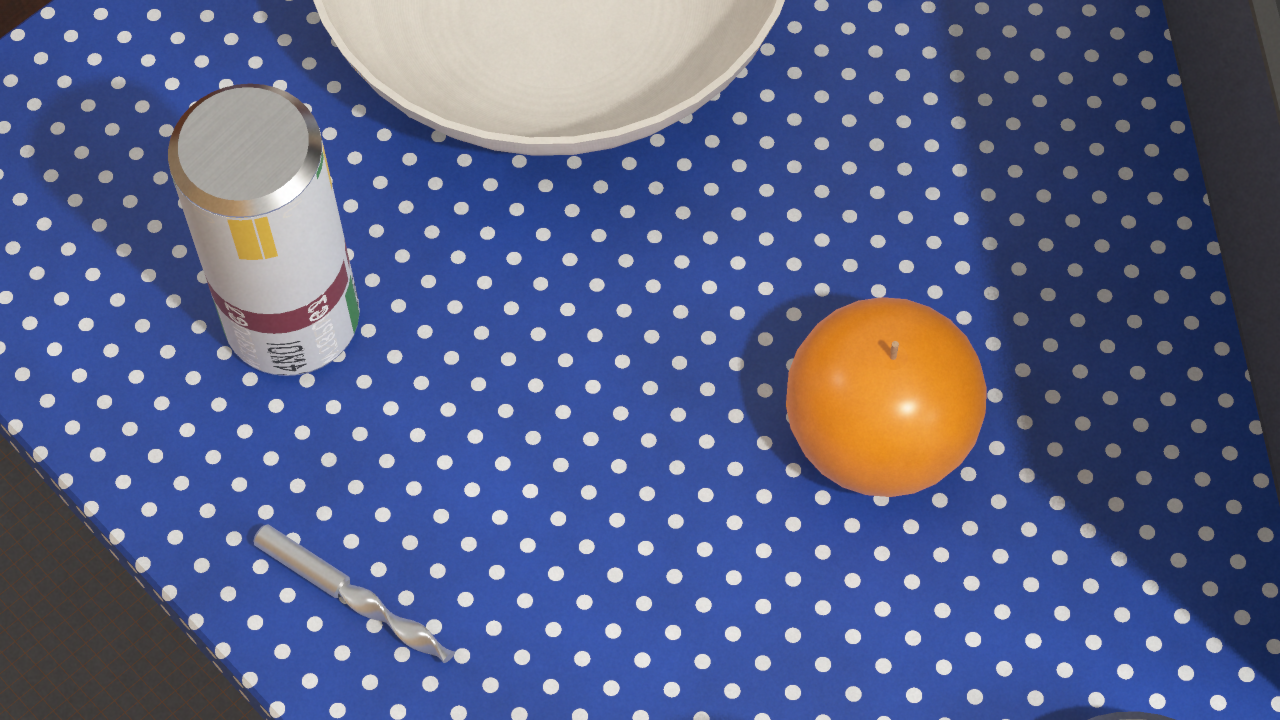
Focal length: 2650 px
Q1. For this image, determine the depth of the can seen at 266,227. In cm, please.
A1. 91.0 cm.

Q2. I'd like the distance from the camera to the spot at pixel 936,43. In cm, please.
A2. 108.2 cm.

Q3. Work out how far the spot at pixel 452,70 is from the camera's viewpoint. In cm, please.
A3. 107.1 cm.

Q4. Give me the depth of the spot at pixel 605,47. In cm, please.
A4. 107.8 cm.

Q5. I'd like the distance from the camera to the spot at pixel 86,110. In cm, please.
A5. 107.1 cm.

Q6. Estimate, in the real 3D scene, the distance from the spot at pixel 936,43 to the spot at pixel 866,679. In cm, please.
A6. 27.6 cm.

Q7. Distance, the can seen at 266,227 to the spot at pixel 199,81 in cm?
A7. 18.7 cm.

